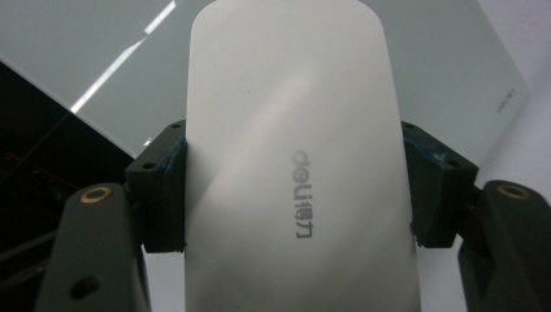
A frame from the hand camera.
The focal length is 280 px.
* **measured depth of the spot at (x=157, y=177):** 7.5 cm
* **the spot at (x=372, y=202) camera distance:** 8.7 cm
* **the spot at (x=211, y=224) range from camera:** 8.7 cm
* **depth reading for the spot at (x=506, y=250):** 5.7 cm
